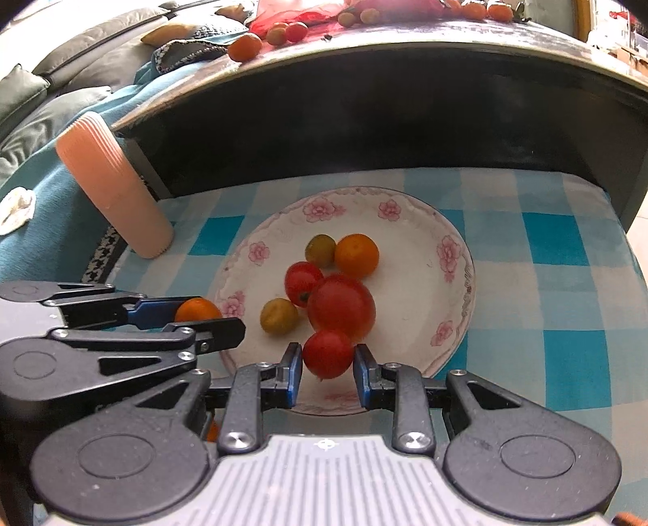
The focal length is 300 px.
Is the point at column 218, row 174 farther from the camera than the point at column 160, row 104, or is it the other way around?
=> the point at column 218, row 174
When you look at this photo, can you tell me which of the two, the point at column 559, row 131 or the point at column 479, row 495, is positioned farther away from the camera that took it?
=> the point at column 559, row 131
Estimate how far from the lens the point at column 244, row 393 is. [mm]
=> 77 millimetres
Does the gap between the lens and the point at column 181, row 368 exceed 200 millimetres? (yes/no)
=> no
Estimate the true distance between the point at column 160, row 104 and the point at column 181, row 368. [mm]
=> 291 millimetres
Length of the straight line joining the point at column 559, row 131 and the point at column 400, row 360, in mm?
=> 249 millimetres
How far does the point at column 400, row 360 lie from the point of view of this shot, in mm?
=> 176 millimetres
